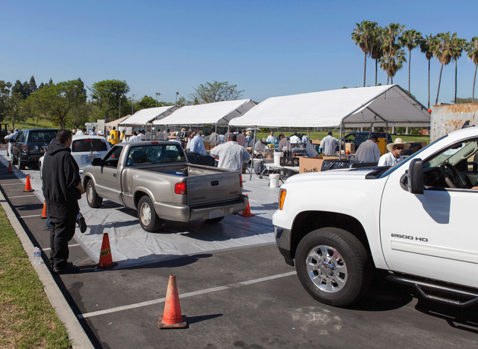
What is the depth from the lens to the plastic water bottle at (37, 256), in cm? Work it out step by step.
Edge pixels: (37, 246), (38, 264)
Real size parallel to the image plane ≈ 23.9 cm
Size in the image = √((38 - 37)² + (264 - 246)²) = 18 px
Focal length ≈ 390 px
Depth = focal length × real size / size in the image = 390 × 23.9 / 18 = 517.8 cm
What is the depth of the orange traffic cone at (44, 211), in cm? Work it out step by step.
Edge pixels: (45, 202), (42, 218)
Real size parallel to the image plane ≈ 34.6 cm
Size in the image = √((45 - 42)² + (218 - 202)²) = 16 px
Depth = focal length × real size / size in the image = 390 × 34.6 / 16 = 843.4 cm
